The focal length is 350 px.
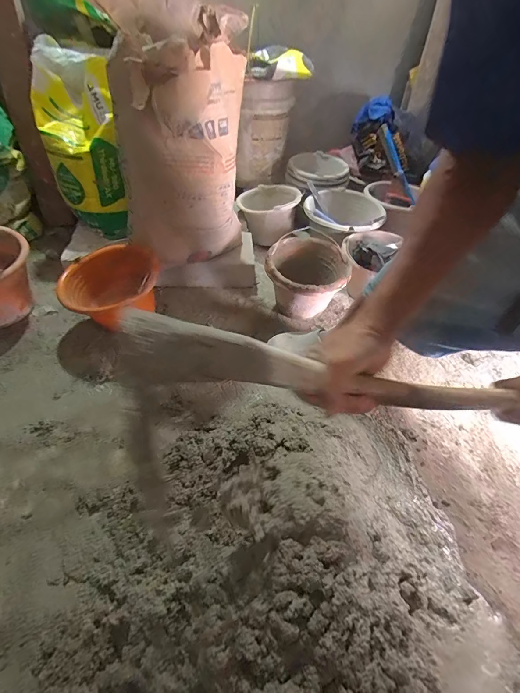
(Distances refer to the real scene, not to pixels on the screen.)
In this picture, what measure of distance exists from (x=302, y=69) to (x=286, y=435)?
1253mm

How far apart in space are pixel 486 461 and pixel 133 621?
0.793 meters

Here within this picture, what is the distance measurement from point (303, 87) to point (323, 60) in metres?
0.129

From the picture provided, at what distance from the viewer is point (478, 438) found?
857 mm

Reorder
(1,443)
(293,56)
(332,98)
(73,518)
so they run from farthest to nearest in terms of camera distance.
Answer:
(332,98), (293,56), (1,443), (73,518)

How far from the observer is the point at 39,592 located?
0.594 m

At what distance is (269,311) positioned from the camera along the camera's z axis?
112.0 centimetres

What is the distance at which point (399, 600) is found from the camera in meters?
0.563

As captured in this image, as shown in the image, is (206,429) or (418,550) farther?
(206,429)

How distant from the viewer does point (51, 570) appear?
0.617 meters

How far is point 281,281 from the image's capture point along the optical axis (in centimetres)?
95.0

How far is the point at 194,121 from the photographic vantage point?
732 mm

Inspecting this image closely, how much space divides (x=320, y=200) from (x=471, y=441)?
949 millimetres

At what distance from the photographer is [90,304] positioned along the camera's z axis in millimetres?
1033

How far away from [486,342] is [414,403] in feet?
0.730

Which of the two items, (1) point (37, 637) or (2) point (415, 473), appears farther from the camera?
(2) point (415, 473)

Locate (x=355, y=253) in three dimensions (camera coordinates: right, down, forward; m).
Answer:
(0.282, -0.275, 1.023)

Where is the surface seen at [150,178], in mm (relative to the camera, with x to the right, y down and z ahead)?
(-273, -420, 866)

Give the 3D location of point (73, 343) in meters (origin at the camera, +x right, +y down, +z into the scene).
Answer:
(-0.521, -0.008, 0.971)

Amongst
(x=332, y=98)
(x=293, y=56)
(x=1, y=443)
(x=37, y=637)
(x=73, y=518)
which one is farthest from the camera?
(x=332, y=98)

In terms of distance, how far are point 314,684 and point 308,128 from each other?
1.815 meters

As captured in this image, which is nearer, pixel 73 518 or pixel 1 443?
pixel 73 518

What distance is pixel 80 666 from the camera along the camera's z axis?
1.731 feet
